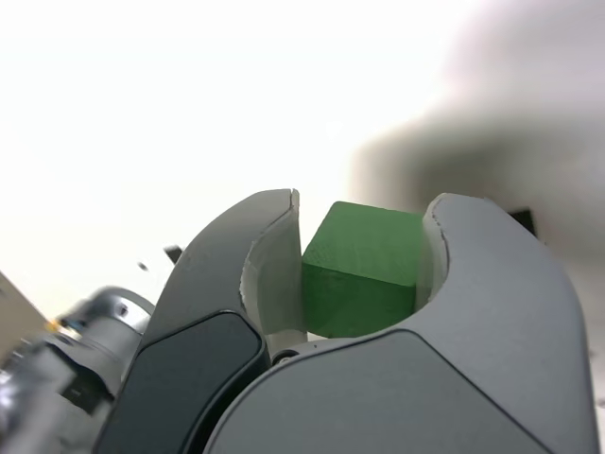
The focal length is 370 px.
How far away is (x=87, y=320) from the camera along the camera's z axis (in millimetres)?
395

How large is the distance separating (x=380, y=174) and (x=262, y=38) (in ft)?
0.354

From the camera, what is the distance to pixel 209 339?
0.227 ft

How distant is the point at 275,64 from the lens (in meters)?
0.218

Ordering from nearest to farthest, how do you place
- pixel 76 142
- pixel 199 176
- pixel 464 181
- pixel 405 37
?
pixel 405 37, pixel 464 181, pixel 199 176, pixel 76 142

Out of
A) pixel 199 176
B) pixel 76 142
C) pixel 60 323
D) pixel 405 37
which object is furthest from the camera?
pixel 60 323

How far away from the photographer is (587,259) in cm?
22.4

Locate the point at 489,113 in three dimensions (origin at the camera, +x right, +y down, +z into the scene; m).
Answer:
(0.102, -0.061, 0.198)

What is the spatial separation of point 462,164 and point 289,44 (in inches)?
4.80

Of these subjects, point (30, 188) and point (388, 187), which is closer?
point (388, 187)

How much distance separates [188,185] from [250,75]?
0.343ft

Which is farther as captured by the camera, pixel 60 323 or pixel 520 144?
pixel 60 323

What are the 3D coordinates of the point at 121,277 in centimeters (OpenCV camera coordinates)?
(-18.6, 5.2, 38.4)

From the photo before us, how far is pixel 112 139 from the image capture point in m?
0.288

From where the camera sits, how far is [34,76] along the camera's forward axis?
0.912 feet

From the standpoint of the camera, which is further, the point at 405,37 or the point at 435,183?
the point at 435,183

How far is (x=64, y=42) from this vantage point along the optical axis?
254mm

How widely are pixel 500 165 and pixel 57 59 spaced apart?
307 mm

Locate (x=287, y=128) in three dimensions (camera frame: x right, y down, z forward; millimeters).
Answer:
(-8, -64, 238)

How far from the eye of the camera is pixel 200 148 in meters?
0.266

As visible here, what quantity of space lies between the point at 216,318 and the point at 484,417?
0.048 metres

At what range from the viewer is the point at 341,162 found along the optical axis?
0.239 meters

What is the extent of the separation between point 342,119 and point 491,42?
0.279ft
